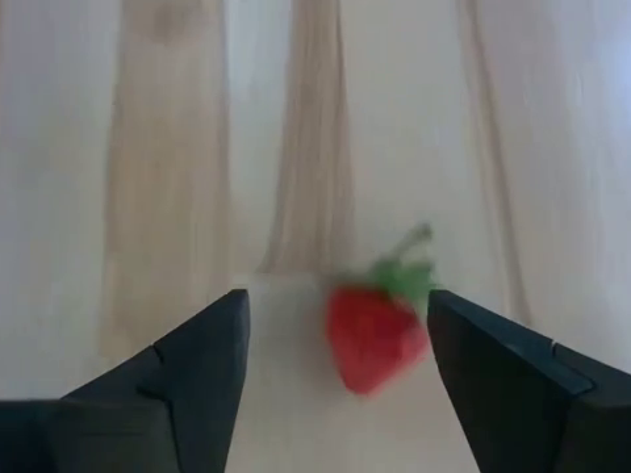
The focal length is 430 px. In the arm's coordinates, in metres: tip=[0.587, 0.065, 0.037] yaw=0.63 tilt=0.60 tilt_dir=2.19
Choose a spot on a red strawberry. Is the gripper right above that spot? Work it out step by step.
Red strawberry: at (371, 337)
Spot straight below the gripper: (344, 316)
Gap right in the image ~ 0.007 m
Gap up in the image ~ -0.007 m
Image right, in the arm's axes = (cos(yaw), sin(yaw)) = (cos(0.63), sin(0.63)) = (0.808, 0.589)
Image up, in the arm's axes = (-sin(yaw), cos(yaw)) = (-0.589, 0.808)
Move = gap right * image right + gap up * image up = 0.007 * (0.808, 0.589) + (-0.007) * (-0.589, 0.808) = (0.010, -0.002) m
Goal = tip + move = (0.587, 0.065) + (0.010, -0.002) = (0.597, 0.063) m
Distance to move = sqrt(0.010**2 + (-0.002)**2) = 0.010 m
Lined up (within 0.02 m)? 0.010 < 0.02, so yes
